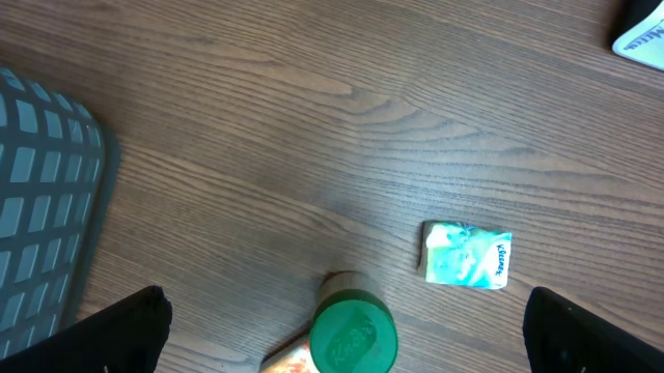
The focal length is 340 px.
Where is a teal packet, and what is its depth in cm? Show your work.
Location: (467, 252)
Endpoints: (423, 250), (508, 259)
Span in the image = sqrt((508 - 423)^2 + (259 - 250)^2) = 85 px
True span ≈ 7.4 cm
Depth = focal length * true span / span in the image = 340 * 7.4 / 85 = 29.6 cm
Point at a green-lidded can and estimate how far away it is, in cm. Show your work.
Location: (354, 341)
Endpoints: (312, 322), (393, 322)
Span in the image = 393 - 312 = 81 px
True span ≈ 5.8 cm
Depth = focal length * true span / span in the image = 340 * 5.8 / 81 = 24.3 cm
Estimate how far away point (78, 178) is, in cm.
26.6
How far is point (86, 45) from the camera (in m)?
0.334
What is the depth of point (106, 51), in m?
0.333
